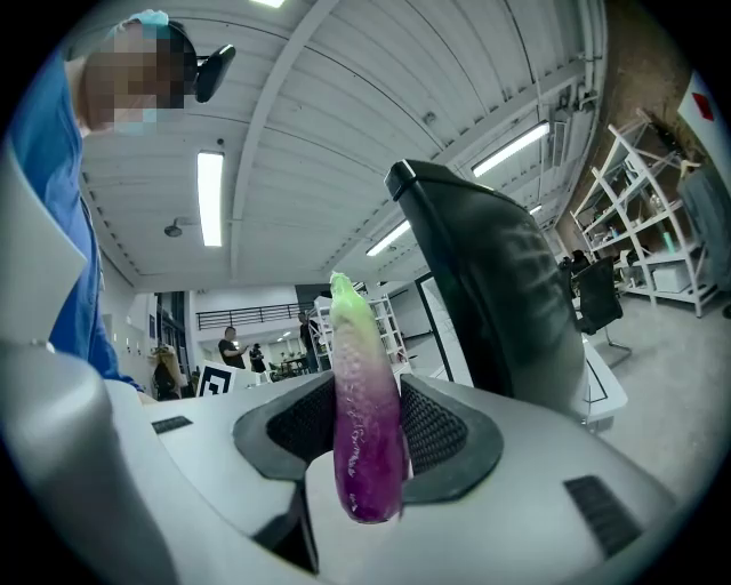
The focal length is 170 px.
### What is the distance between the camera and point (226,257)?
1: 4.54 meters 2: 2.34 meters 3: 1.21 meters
2

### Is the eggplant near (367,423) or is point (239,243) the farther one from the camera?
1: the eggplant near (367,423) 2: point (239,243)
2

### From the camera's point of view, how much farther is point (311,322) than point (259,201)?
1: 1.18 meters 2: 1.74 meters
2

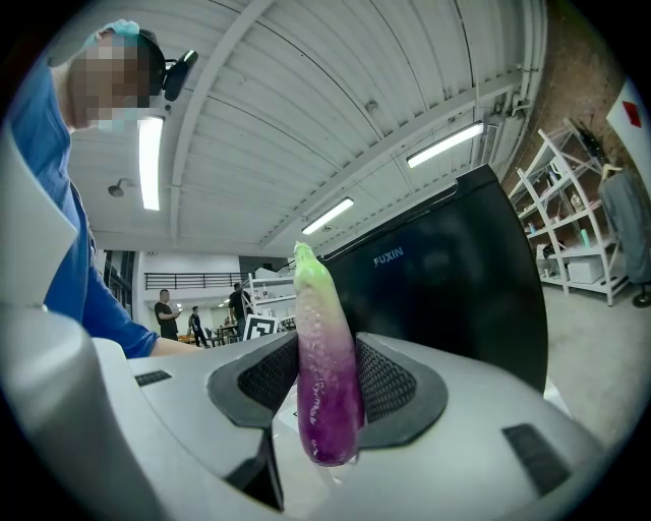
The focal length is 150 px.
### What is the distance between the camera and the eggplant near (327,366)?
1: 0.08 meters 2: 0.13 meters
1

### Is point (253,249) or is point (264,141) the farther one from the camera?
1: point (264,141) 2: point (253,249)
2

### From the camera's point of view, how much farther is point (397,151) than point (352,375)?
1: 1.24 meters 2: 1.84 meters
2

